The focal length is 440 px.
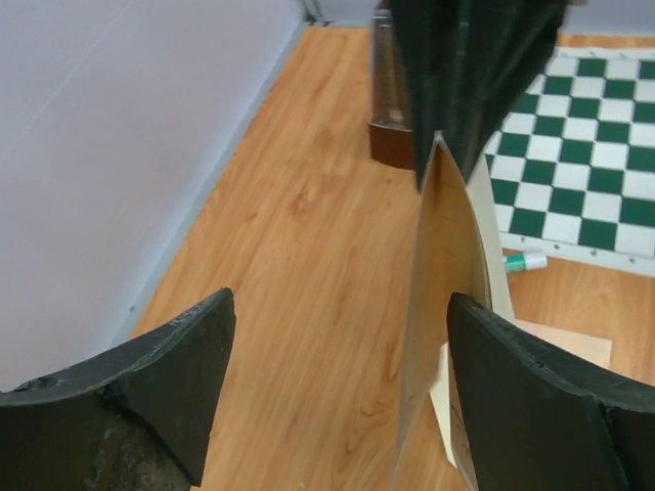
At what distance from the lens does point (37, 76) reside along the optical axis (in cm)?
46.0

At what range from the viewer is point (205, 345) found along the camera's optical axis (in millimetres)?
121

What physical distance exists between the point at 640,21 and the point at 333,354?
0.67m

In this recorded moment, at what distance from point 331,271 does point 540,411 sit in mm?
472

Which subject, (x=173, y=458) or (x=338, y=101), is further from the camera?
(x=338, y=101)

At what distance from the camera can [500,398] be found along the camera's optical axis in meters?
0.10

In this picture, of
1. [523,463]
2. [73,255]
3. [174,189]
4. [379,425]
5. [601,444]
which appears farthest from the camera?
[174,189]

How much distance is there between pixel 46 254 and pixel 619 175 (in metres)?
0.67

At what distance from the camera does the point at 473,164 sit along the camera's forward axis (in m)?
0.17

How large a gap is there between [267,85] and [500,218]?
0.46 meters

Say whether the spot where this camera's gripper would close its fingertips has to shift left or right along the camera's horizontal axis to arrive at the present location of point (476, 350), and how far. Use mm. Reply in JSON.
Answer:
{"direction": "right", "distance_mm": 36}

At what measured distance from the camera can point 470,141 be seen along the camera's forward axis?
15.8 centimetres

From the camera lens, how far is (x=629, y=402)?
6.5 centimetres

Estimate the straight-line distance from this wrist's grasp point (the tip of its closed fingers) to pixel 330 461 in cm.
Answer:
35.9

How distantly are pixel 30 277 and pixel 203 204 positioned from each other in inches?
9.65

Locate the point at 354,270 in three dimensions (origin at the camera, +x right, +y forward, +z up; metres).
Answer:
(0.034, 0.544, -0.031)

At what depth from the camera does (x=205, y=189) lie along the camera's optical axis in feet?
2.26

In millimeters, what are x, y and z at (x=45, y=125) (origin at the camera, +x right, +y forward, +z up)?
(-297, 476, 127)

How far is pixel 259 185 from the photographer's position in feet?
2.15

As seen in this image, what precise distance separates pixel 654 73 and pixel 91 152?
713 mm

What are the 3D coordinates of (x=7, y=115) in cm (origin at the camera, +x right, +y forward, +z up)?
(-31.4, 44.4, 12.8)

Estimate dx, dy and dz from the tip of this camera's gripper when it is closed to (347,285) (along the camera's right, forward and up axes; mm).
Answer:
(20, 387, -30)

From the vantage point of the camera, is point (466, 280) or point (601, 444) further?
point (466, 280)

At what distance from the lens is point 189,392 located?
0.359ft

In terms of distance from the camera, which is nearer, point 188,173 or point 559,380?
point 559,380

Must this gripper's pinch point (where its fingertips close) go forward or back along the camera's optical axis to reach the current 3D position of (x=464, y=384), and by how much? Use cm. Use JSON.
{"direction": "back", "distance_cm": 2.0}

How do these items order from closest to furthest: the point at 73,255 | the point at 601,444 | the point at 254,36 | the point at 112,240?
the point at 601,444 < the point at 73,255 < the point at 112,240 < the point at 254,36
